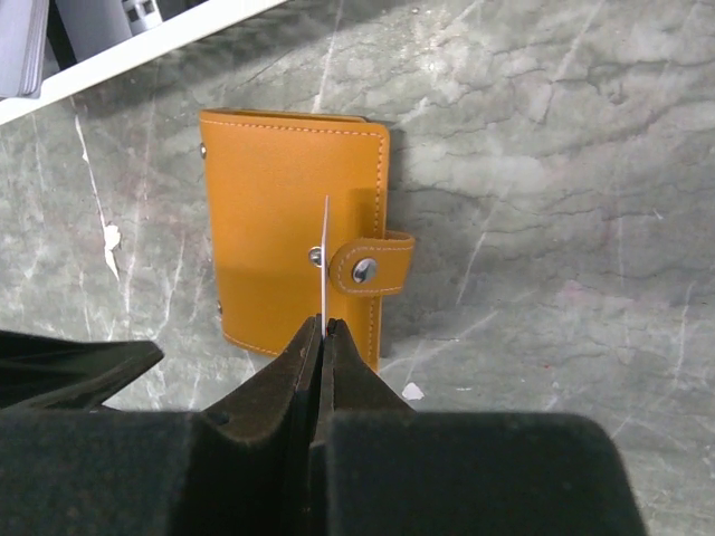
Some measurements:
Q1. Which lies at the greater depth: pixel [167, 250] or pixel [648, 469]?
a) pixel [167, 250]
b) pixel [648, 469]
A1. a)

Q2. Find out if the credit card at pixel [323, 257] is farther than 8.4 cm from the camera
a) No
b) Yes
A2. b)

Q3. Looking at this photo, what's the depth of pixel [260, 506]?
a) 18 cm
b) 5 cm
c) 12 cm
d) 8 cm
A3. b)

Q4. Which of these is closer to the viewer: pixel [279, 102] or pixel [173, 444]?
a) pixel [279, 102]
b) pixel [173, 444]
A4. b)

